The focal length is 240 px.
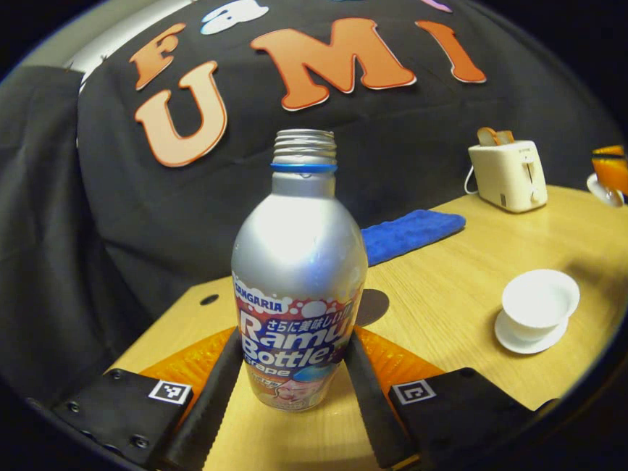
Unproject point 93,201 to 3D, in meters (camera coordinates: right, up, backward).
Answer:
(-0.702, 0.127, -0.484)

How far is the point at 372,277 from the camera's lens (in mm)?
366

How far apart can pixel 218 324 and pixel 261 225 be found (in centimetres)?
34.8

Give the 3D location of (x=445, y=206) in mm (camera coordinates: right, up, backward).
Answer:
(350, 84, -541)

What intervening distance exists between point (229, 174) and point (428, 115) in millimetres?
541

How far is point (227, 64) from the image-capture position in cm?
40.1

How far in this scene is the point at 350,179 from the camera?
0.524 metres

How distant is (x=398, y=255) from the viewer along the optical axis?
402 mm

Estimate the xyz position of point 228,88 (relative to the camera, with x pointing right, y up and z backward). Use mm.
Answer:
(-195, 406, -427)

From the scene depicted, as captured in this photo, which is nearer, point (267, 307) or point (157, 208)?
point (267, 307)

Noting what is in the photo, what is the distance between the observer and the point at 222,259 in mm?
581

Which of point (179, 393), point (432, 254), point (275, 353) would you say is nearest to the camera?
point (179, 393)

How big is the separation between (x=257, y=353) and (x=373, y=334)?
70 millimetres

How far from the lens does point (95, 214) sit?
0.495 meters

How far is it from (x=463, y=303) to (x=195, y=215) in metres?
0.596

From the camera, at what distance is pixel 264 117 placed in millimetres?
461

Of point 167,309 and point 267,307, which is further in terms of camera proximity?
point 167,309

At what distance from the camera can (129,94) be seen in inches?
16.18

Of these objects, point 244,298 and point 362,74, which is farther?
point 362,74

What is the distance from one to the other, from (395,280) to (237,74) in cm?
61.0

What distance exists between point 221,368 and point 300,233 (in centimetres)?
8.3

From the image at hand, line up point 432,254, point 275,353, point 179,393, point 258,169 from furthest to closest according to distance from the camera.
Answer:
point 258,169 → point 432,254 → point 275,353 → point 179,393

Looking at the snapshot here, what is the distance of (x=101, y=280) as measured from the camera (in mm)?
490
